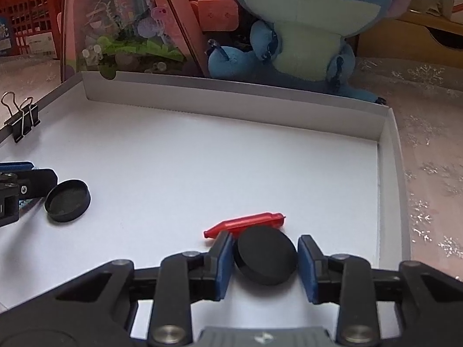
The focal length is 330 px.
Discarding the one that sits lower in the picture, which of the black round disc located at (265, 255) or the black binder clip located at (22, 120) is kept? the black binder clip
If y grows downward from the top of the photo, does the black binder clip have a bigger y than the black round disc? no
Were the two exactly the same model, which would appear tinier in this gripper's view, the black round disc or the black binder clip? the black binder clip
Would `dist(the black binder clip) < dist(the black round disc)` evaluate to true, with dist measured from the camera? no
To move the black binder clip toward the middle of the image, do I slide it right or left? right
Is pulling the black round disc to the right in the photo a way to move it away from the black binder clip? yes
